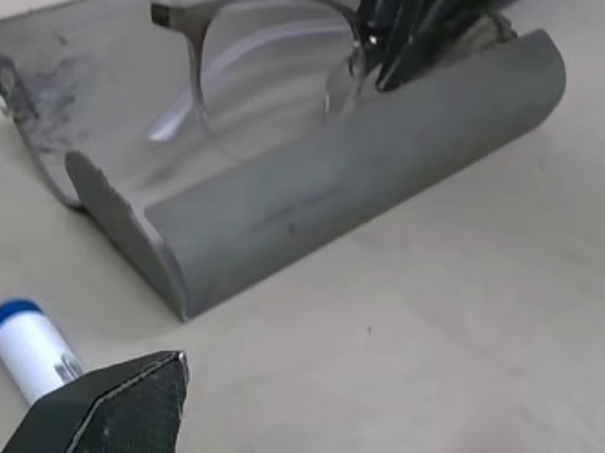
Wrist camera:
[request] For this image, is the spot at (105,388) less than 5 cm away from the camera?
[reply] Nope.
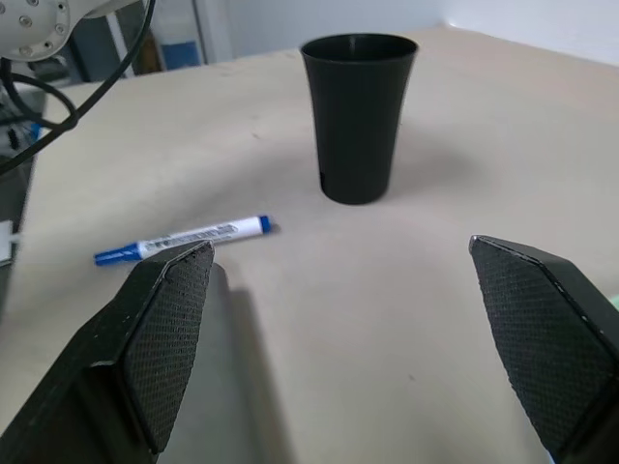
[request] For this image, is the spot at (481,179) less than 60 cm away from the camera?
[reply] Yep.
